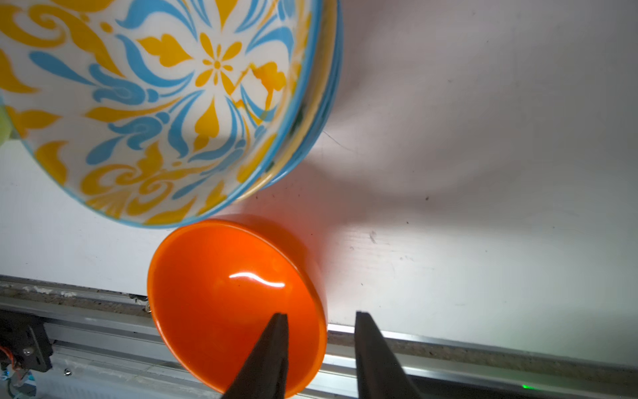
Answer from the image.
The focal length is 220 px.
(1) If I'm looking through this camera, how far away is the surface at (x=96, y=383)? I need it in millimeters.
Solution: 264 millimeters
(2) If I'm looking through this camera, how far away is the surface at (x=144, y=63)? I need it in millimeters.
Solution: 107 millimeters
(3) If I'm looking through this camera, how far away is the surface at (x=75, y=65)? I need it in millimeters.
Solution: 91 millimeters
